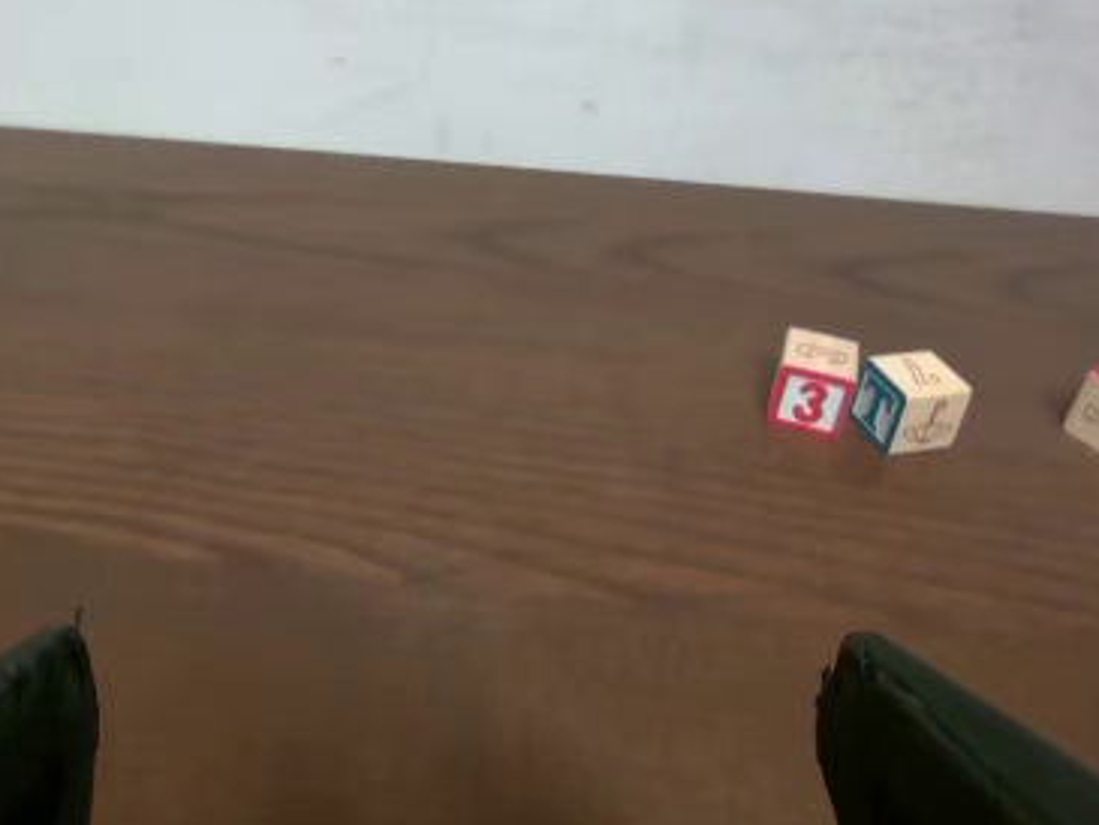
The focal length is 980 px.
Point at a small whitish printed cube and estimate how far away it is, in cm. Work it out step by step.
Pixel: (913, 392)
Endpoints: (906, 352), (917, 451)
Apparent span = √((917 − 906)² + (451 − 352)²) = 100 px
True span ≈ 3.9 cm
Distance = focal length × true span ÷ apparent span = 980 × 3.9 ÷ 100 = 38.2 cm
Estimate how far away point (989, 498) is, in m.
0.37
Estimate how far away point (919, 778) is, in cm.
7.6
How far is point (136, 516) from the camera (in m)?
0.34
